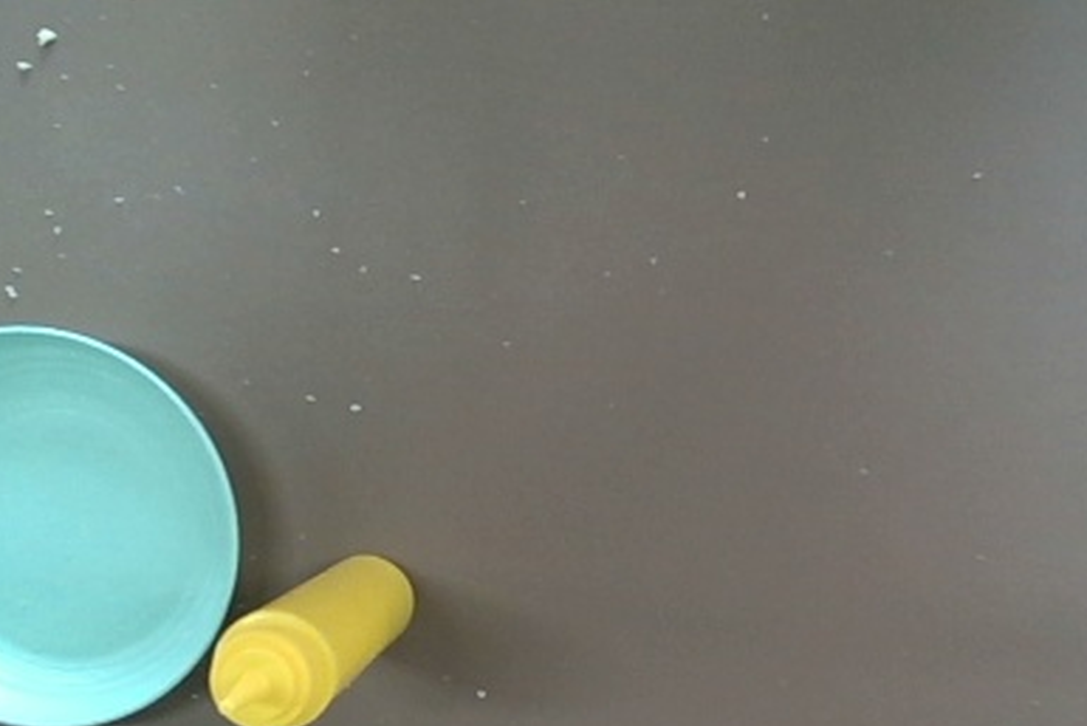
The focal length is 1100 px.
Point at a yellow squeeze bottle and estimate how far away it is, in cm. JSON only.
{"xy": [295, 651], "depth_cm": 40.6}
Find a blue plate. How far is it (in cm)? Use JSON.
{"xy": [38, 538], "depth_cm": 54.8}
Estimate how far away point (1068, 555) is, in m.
0.55
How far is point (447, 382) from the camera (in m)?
0.54
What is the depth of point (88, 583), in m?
0.55
